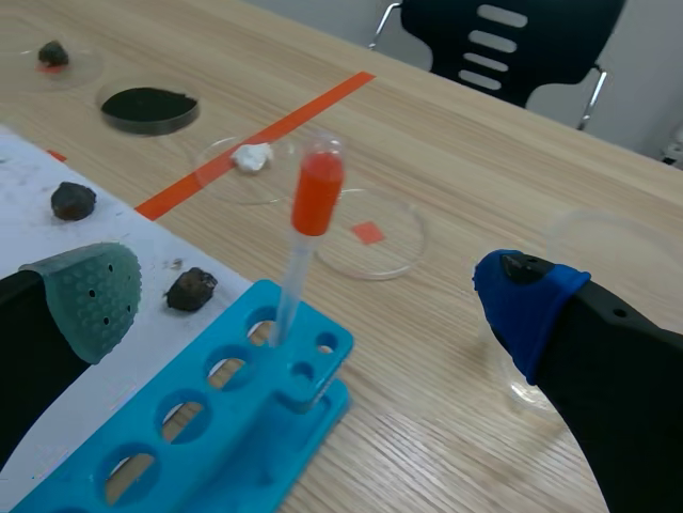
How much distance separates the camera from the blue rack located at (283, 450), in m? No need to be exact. I'd say 0.19m.
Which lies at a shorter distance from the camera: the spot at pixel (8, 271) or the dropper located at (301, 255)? That would be the dropper located at (301, 255).
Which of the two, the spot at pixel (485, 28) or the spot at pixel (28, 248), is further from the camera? That's the spot at pixel (485, 28).
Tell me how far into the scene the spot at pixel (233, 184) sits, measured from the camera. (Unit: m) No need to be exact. Somewhere near 0.33m.
